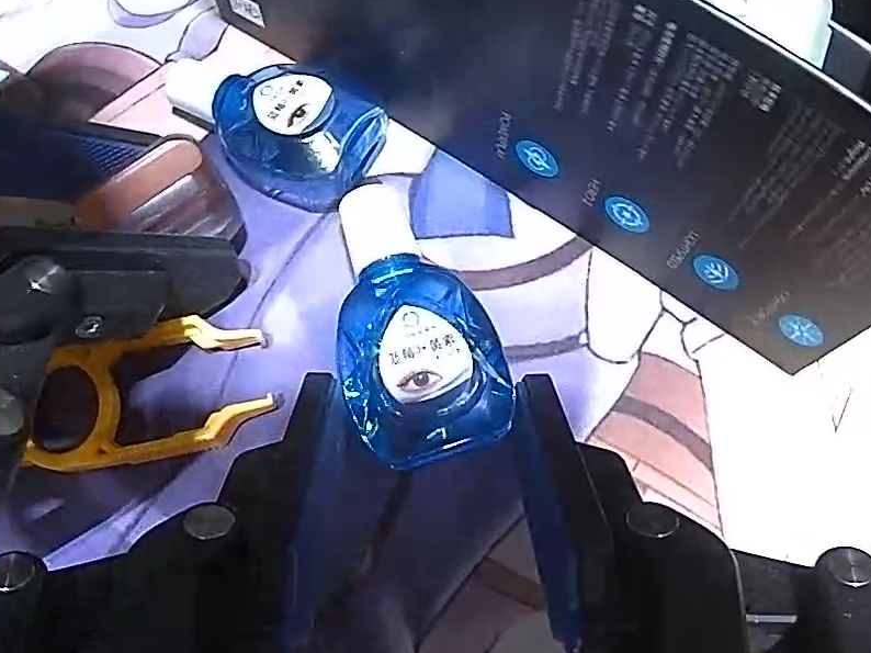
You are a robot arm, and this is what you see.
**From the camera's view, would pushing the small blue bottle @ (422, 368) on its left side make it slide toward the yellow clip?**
No.

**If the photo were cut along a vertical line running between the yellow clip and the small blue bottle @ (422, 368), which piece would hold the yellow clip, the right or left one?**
Left.

